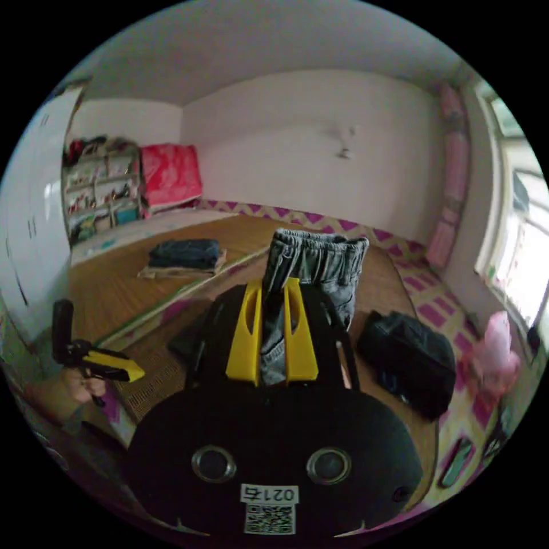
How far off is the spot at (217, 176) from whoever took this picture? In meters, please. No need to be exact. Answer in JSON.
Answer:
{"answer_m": 2.04}
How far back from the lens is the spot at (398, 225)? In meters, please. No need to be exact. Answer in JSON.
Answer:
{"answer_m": 1.37}
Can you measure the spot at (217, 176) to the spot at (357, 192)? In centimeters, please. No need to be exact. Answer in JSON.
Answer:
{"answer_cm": 192}
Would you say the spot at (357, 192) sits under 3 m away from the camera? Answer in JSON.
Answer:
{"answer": true}
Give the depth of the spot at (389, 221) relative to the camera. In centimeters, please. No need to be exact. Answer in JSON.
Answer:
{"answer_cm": 140}
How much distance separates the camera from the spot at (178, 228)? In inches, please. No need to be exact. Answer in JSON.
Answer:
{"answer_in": 54}
